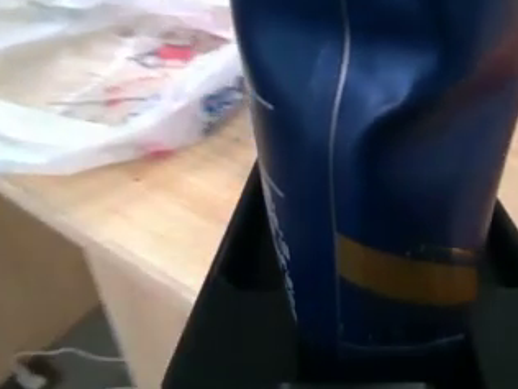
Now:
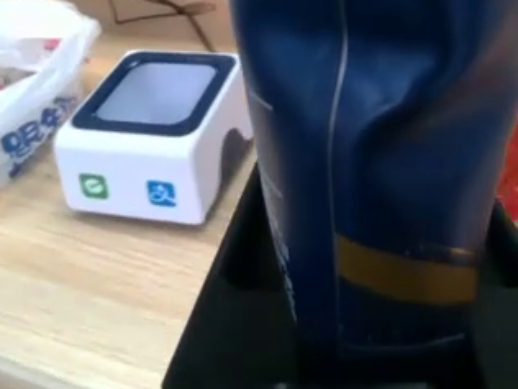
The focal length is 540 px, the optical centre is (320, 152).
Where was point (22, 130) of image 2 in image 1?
[219, 94]
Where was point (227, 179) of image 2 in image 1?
hidden
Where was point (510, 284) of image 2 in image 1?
on the gripper
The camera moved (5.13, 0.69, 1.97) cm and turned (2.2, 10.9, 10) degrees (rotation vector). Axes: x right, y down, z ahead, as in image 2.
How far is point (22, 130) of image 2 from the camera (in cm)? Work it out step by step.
Match in image 1: (219, 94)
Lens distortion: small
With the camera's turn undone = (219, 94) rotated by (-2.2, -10.9, -10) degrees = (101, 141)
Parallax in x = 101 - 22 = 79 px
Pixels from centre = 101 - 320 = -219 px
Depth = (focal length * move right - pixels from centre * move ahead) / parallax = (540 * 5.13 - (-219) * 1.97) / 79 = (2770.2 - (-431.43)) / 79 = 3201.63 / 79 = 40.5 cm
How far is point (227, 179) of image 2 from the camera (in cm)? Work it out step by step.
Match in image 1: hidden, so can't triangulate
Estimated depth ~ 36.3 cm
